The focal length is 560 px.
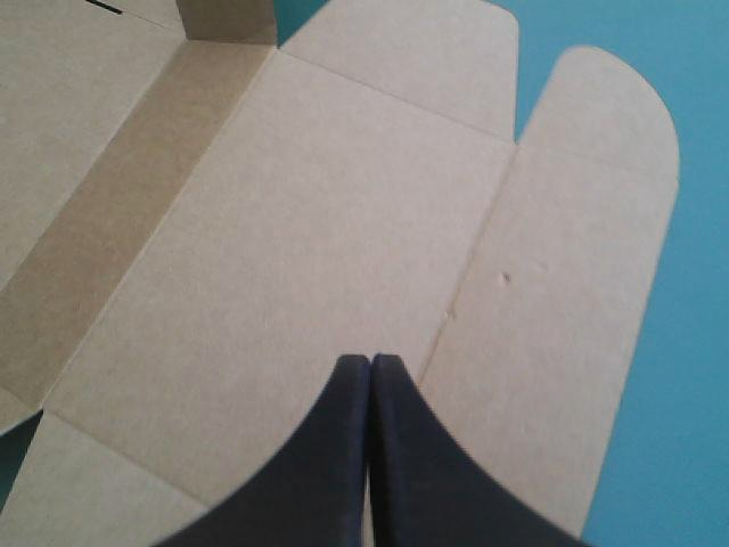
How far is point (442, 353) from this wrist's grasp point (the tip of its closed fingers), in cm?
14.1

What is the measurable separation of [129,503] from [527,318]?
0.619 ft

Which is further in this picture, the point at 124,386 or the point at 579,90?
the point at 579,90

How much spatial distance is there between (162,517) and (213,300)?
9.2 cm

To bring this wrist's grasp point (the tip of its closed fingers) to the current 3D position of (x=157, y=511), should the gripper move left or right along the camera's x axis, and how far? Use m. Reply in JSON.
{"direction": "left", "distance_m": 0.083}

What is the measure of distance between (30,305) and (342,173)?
161 millimetres

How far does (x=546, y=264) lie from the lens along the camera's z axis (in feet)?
0.912

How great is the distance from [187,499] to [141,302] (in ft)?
0.295

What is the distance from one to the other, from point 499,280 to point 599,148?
0.330ft

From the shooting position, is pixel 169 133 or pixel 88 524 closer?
pixel 88 524

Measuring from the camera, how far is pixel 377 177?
296mm

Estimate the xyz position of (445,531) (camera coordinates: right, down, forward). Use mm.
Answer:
(9, 31, 62)

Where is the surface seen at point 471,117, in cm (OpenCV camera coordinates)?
(6.0, -7.2, 31.5)

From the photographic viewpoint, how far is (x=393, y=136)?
1.010 feet

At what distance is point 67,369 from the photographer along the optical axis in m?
0.252

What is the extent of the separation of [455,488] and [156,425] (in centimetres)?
20.1

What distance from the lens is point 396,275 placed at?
0.895 feet

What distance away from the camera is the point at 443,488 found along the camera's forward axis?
0.237 feet

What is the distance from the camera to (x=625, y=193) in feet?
0.975

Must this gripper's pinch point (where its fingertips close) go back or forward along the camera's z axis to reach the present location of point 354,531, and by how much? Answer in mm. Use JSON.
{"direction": "back", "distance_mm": 61}

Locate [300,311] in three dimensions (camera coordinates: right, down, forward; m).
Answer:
(-0.030, 0.030, 0.263)

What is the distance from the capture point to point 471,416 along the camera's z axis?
0.809 ft

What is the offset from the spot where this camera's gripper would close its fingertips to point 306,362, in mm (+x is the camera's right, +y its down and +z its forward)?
(-27, 20, 130)

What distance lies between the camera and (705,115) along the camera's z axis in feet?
1.068

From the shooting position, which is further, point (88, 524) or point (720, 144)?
point (720, 144)
